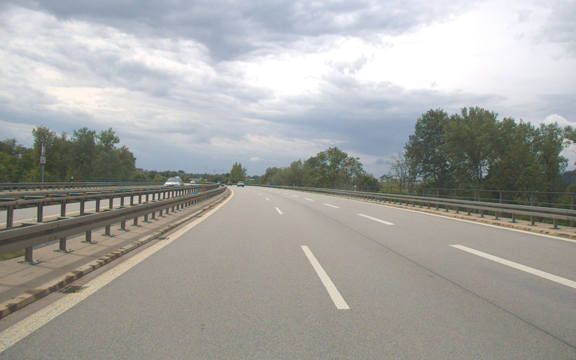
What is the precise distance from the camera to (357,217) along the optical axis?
21.5m

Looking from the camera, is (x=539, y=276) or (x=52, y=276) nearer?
(x=52, y=276)

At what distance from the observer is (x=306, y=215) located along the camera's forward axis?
73.7ft

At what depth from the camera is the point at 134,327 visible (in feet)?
17.1

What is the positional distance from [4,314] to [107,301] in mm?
1164

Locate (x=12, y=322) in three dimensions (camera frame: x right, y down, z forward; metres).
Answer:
(-2.96, 1.46, 5.33)

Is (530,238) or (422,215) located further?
(422,215)

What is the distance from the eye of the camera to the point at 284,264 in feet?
30.0

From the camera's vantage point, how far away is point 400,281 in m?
7.76

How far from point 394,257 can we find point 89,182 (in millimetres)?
49353

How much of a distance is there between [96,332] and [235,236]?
8756 mm

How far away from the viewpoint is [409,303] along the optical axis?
6333mm

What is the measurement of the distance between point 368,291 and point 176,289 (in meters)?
2.71

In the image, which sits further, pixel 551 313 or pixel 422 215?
pixel 422 215

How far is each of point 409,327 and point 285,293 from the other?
1987 millimetres

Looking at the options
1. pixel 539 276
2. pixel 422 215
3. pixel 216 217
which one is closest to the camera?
pixel 539 276

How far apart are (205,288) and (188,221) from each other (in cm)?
1201

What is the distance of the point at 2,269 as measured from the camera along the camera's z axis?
7.30m

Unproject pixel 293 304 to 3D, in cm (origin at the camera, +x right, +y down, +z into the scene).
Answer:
(7, 149, 623)

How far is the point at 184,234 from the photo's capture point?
554 inches

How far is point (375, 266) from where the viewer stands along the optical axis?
9108 millimetres

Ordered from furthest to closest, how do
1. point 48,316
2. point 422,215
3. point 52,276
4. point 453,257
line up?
point 422,215
point 453,257
point 52,276
point 48,316

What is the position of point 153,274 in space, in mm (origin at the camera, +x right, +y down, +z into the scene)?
(-2205, 1471, 8131)
